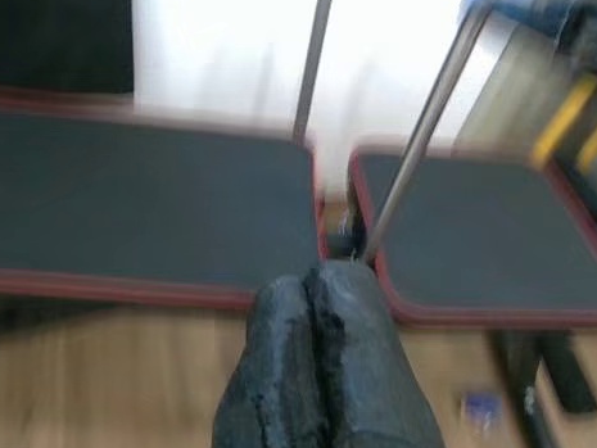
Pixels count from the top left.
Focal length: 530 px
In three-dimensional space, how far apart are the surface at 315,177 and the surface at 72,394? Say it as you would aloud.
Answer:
fifty-four centimetres
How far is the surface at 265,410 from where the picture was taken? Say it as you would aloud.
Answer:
six centimetres
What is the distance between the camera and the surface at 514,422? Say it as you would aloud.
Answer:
one hundred three centimetres
